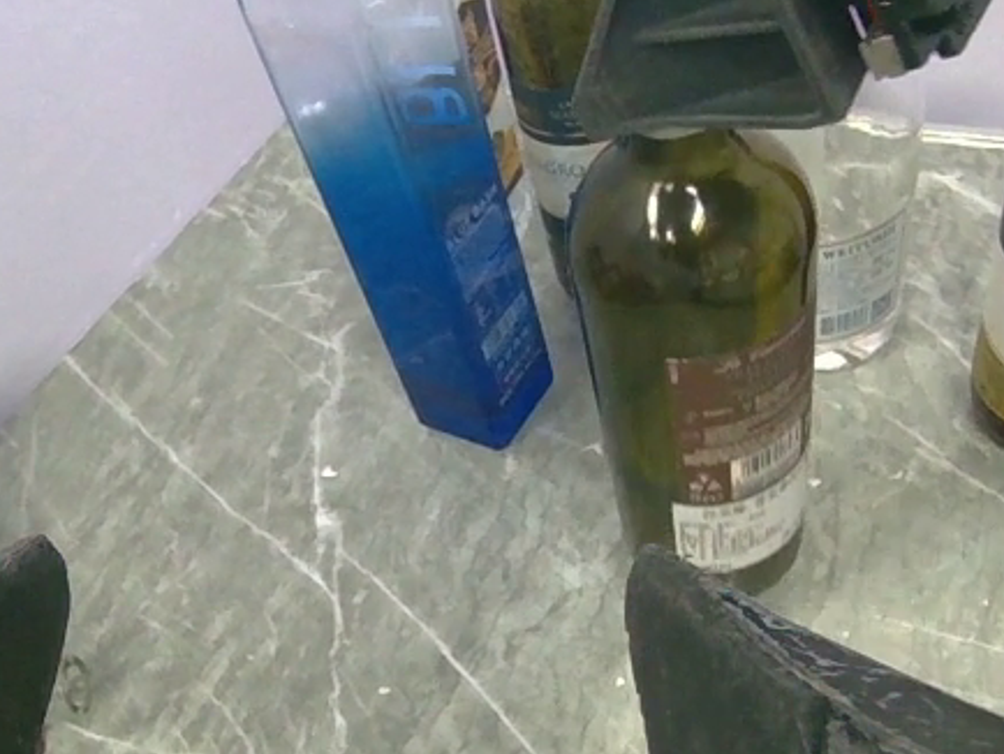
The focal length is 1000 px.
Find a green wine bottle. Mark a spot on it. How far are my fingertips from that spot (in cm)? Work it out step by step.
Where the fingertips would meet: at (342, 563), depth ≈ 14.9 cm
Green wine bottle: at (695, 207), depth ≈ 28.2 cm
Forward = object depth − fingertip depth = 28.2 − 14.9 = 13.3 cm
Right of the fingertips ≈ 9.4 cm
Down from the fingertips ≈ -8.5 cm
Straight-line distance = √(forward² + right² + down²) = √(13.3² + 9.4² + (-8.5)²) = 18.4 cm
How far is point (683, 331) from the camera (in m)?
0.302
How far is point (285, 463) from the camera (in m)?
0.575
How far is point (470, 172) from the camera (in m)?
0.431
